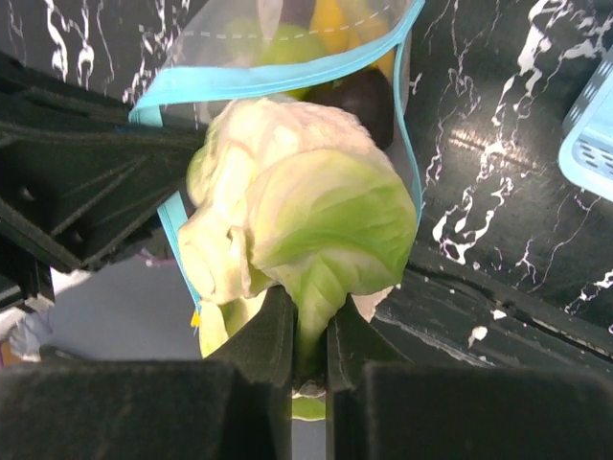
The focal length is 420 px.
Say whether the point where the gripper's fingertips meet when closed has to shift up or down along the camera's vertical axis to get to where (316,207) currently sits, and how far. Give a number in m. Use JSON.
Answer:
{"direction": "up", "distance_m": 0.027}

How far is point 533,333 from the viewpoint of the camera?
1.251 feet

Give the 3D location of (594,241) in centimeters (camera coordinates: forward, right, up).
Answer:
(32.5, 23.2, -1.0)

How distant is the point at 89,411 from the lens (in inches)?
1.21

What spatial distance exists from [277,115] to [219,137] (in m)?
0.027

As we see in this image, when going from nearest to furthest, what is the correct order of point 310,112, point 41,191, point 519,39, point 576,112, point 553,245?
point 310,112 → point 41,191 → point 576,112 → point 519,39 → point 553,245

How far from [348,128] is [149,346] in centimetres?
61.6

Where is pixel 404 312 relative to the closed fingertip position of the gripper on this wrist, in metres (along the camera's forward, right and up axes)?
(0.280, 0.100, -0.066)

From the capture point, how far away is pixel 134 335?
653 mm

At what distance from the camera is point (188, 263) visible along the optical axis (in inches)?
5.92

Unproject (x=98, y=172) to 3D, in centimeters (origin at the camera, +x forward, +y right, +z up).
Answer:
(16.3, -8.1, 2.2)

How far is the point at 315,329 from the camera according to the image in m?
0.101

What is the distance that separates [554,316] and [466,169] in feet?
0.521

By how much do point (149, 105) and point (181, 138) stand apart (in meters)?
0.017

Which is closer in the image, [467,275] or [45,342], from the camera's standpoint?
[467,275]

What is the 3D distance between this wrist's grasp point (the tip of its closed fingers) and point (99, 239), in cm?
9.7

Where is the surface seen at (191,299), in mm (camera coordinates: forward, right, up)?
(558, -154, -93)

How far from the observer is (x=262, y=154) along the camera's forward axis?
0.131 meters

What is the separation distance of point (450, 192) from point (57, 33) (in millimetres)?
449

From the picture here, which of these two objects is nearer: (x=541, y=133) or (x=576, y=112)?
(x=576, y=112)

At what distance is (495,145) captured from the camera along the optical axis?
1.069 ft

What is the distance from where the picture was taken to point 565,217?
0.326 m

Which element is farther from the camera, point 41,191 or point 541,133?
point 541,133

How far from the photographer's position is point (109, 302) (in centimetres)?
64.0

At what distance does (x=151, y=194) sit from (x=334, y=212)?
0.103 meters

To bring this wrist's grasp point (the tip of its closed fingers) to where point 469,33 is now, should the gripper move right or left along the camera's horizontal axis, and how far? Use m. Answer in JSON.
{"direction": "right", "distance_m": 0.118}

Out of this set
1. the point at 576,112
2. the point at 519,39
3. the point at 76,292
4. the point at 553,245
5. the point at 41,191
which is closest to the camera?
the point at 41,191
